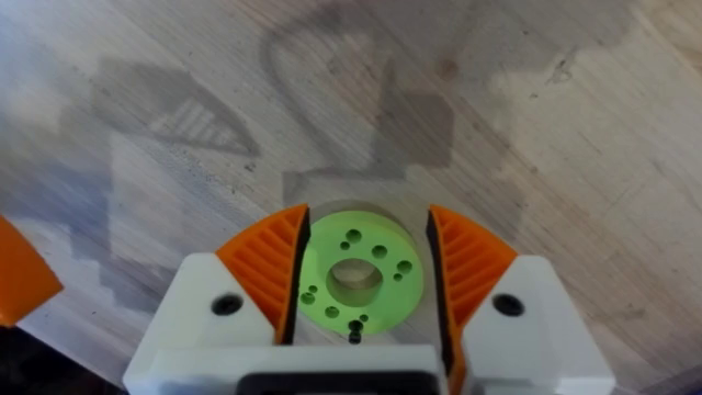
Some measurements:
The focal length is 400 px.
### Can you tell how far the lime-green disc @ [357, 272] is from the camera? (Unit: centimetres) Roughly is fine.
28 centimetres.

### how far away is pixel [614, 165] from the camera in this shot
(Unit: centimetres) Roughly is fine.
24 centimetres.

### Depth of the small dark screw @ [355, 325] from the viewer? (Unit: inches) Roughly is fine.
11 inches.

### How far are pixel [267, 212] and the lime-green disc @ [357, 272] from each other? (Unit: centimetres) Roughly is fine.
7 centimetres.

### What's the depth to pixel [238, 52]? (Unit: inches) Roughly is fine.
9 inches.

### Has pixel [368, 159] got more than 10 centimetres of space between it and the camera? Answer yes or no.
Yes.

